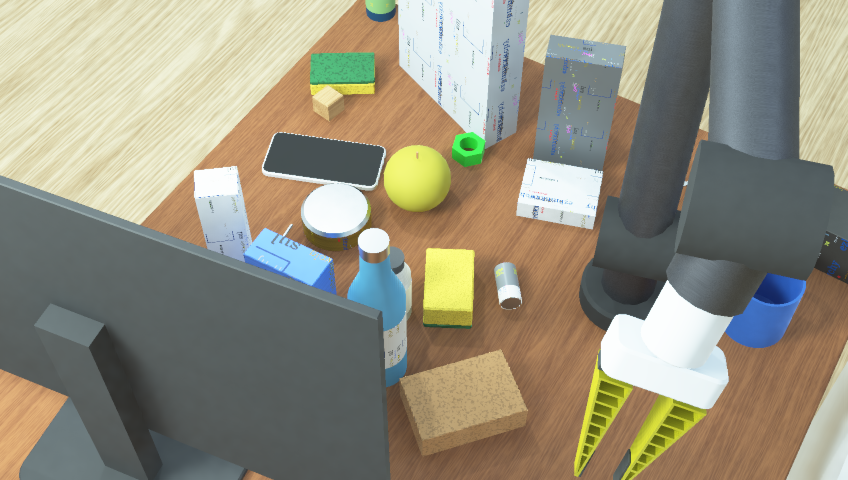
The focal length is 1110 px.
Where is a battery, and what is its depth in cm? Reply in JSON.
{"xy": [507, 286], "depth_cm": 128.3}
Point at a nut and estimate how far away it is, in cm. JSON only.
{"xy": [468, 143], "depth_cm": 144.1}
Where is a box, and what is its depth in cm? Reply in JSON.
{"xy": [578, 101], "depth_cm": 132.6}
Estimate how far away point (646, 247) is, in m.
1.171
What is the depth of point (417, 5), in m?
1.408
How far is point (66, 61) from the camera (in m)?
2.504
